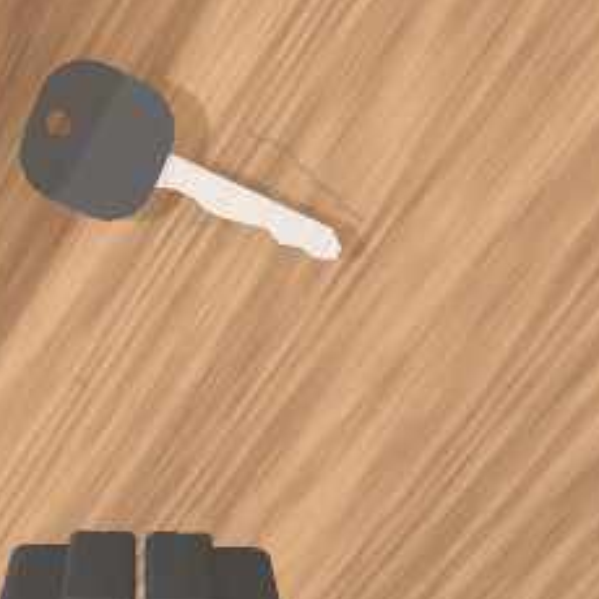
If I'm looking through this camera, how far away is the key @ <136, 157>? Answer in centimetres. ~15.5 cm
What's the length of the vector from the key @ <136, 157> to point <136, 29>? Answer in centimetres. ~1.8 cm
depth of point <295, 126>
Answer in centimetres. ~16.1 cm
How far does the camera sit from point <84, 514>? Answer in centimetres. ~17.3 cm
Quick check: how far is point <84, 514> from point <290, 402>? Answer in centimetres. ~4.2 cm
Give the depth of point <58, 102> relative to the camera. Answer in centimetres. ~15.1 cm
